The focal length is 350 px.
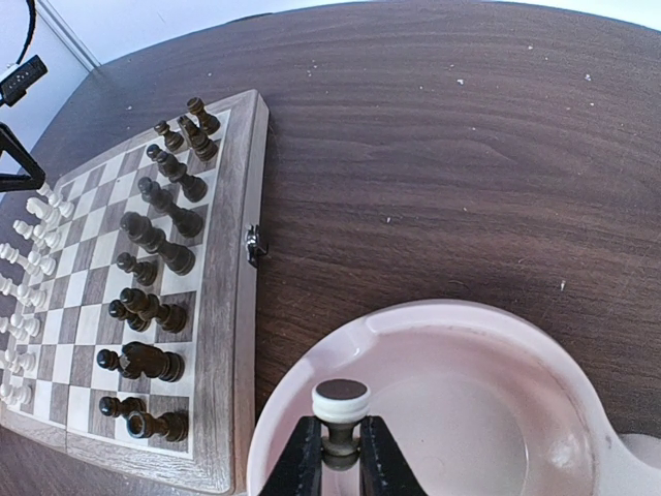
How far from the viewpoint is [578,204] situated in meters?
0.173

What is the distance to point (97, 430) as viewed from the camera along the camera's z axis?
0.544 feet

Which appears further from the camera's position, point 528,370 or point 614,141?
point 614,141

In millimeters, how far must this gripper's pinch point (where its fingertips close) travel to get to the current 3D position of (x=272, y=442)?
43

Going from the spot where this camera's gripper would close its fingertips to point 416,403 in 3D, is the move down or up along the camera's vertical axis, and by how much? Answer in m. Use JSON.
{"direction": "down", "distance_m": 0.021}

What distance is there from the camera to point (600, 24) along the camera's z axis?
0.238 metres

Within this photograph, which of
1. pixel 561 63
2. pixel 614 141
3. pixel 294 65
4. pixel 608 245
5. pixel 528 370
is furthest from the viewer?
pixel 294 65

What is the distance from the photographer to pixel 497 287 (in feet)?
0.554

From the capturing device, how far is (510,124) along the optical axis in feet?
0.694

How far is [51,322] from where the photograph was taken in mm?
222

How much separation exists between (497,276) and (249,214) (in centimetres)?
15.3

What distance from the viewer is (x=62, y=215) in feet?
0.939

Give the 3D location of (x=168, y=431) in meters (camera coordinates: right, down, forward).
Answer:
(-0.083, 0.093, 0.144)

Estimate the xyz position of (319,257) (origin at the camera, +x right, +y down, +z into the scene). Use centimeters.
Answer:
(-0.9, 0.7, 20.7)

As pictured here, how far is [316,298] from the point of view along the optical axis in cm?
19.6

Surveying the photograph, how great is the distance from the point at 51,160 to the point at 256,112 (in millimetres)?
442

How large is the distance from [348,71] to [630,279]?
0.267 metres

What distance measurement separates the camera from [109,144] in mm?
366

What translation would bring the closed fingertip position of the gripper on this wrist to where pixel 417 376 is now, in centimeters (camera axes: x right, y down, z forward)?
(3.8, 0.8, 6.5)

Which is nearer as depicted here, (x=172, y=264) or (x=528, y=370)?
(x=528, y=370)

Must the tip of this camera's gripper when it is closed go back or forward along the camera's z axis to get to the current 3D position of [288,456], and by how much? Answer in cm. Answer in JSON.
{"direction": "back", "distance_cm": 2.2}

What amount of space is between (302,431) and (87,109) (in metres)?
0.643

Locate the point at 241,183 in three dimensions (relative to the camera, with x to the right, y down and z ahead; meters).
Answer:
(-0.061, -0.040, 0.220)

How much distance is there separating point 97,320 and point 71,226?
12.7 cm

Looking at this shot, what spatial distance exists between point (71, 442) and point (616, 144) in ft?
1.401

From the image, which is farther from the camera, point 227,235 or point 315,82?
point 315,82

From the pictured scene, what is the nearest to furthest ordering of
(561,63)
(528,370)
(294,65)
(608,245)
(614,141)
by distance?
(528,370)
(608,245)
(614,141)
(561,63)
(294,65)
